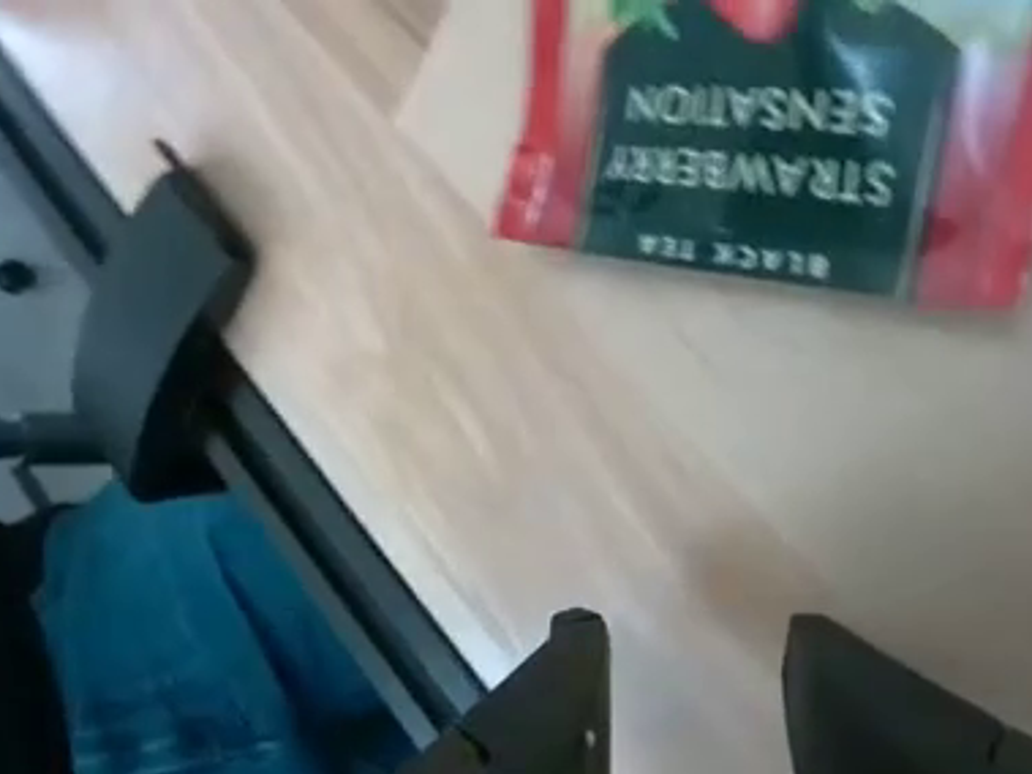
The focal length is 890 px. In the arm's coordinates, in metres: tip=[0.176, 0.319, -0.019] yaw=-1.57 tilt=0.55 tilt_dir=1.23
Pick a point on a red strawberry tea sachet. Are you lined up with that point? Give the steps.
Red strawberry tea sachet: at (791, 140)
Spot straight below the gripper: (700, 644)
Gap right in the image ≈ 0.012 m
Gap up in the image ≈ 0.057 m
Image right, in the arm's axes = (cos(yaw), sin(yaw)) = (cos(-1.57), sin(-1.57)) = (0.001, -1.000)
Image up, in the arm's axes = (-sin(yaw), cos(yaw)) = (1.000, 0.001)
Move = gap right × image right + gap up × image up = 0.012 × (0.001, -1.000) + 0.057 × (1.000, 0.001) = (0.057, -0.012) m
Goal = tip + move = (0.176, 0.319) + (0.057, -0.012) = (0.233, 0.307) m
Distance to move = √(0.057² + (-0.012)²) = 0.058 m
Lined up (within 0.02 m)? 0.058 ≥ 0.02, so no
